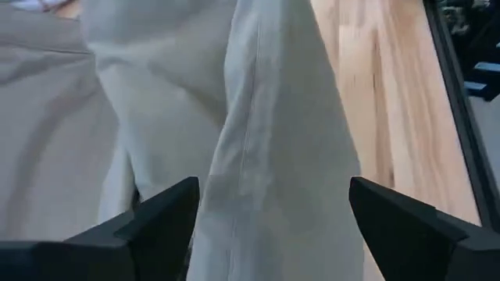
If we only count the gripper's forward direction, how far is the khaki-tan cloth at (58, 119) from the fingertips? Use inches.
Around 5 in forward.
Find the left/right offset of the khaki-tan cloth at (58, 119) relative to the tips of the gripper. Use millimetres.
About 191 mm to the left.
